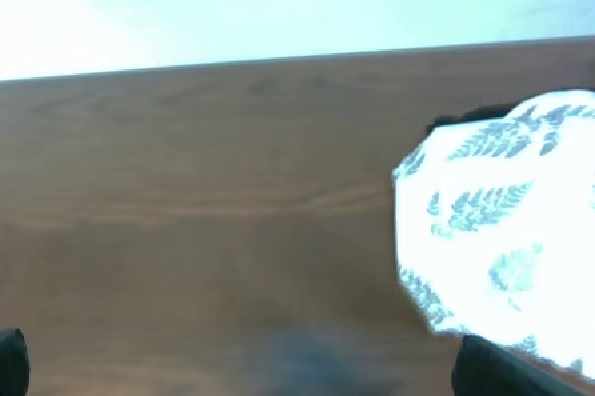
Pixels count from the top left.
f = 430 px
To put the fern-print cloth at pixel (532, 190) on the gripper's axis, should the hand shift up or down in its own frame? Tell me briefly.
The gripper should go down.

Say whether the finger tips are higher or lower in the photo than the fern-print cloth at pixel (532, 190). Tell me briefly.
The finger tips are lower in the photo.

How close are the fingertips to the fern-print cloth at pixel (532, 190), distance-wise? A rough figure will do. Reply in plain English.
Distance from the fingertips to the fern-print cloth at pixel (532, 190): 14 inches.

